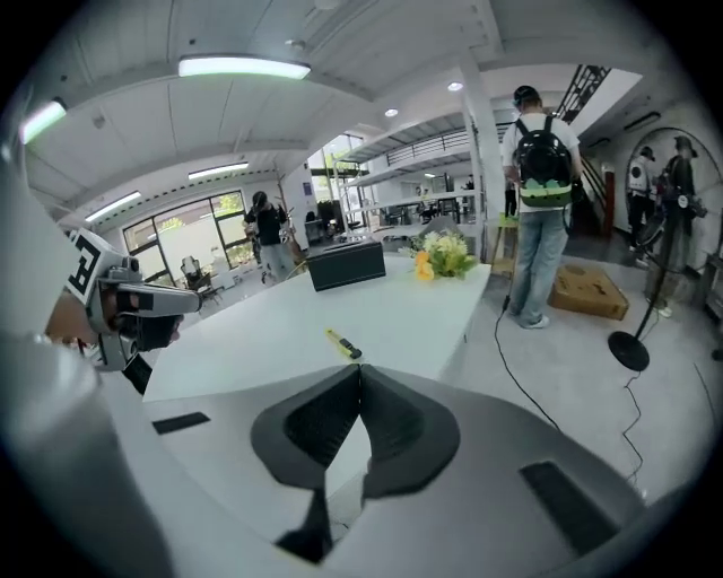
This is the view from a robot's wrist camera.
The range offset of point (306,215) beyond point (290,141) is 214 centimeters.
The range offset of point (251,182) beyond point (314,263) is 359 centimeters.
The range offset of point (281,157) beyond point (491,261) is 206 centimeters.
